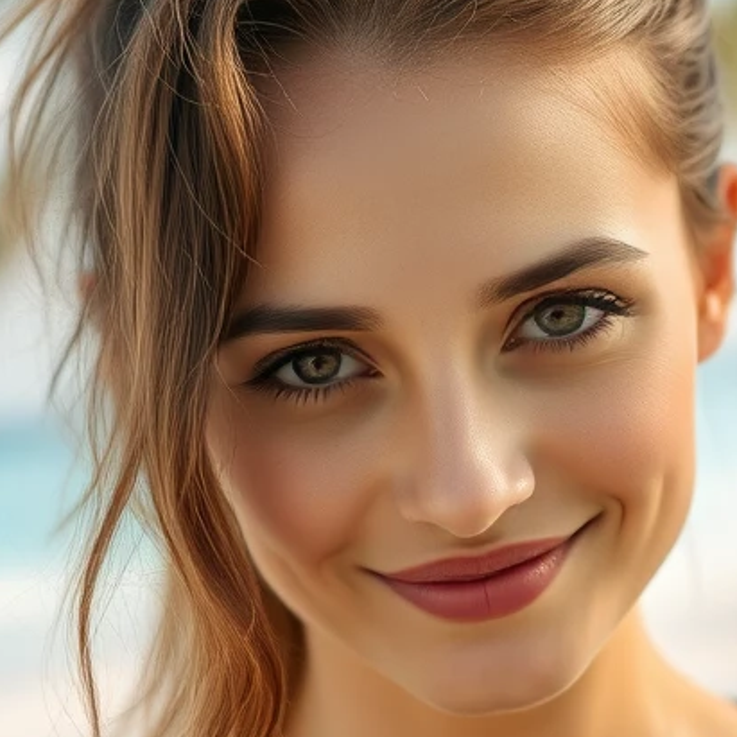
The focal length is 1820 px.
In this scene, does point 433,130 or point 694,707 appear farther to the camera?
point 694,707

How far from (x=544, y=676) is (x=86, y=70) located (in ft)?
1.88

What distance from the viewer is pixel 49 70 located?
1454 millimetres

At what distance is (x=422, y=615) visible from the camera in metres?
1.25

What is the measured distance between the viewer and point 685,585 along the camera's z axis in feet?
46.1

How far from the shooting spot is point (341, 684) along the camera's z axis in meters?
1.44

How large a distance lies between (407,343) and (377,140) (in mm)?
135

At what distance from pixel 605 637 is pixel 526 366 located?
8.2 inches

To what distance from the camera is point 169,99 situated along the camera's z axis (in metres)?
1.26

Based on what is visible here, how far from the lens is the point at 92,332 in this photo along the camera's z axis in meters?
1.41

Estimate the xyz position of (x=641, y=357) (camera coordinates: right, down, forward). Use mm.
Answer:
(187, -7, 1245)

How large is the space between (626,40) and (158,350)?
1.33ft

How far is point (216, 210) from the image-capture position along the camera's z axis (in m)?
1.22

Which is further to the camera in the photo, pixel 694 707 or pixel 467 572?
pixel 694 707

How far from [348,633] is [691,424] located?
0.93ft

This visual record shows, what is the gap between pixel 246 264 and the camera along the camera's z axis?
4.06 ft

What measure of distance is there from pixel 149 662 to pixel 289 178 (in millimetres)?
523

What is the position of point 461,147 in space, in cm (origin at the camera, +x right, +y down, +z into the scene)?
(6, -14, 120)

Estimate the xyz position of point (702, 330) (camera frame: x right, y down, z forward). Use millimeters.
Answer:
(265, -30, 1440)

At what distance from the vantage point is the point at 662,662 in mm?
1487
